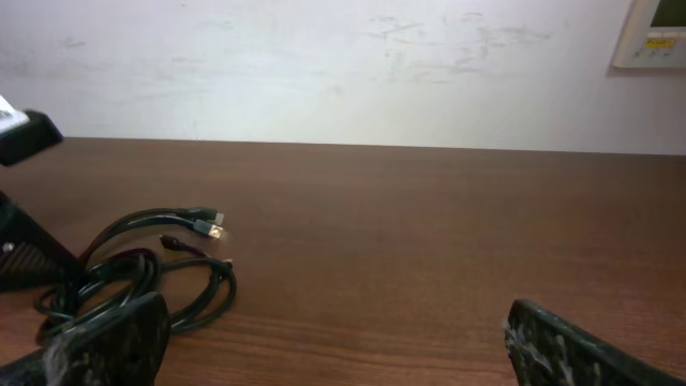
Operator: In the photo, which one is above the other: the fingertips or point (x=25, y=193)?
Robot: point (x=25, y=193)
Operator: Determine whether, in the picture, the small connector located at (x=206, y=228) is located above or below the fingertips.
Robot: above
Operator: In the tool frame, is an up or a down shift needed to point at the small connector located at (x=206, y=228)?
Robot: down
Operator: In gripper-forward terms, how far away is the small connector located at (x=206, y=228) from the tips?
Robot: 26 centimetres
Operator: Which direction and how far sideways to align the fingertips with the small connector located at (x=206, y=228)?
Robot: 15 centimetres to the left
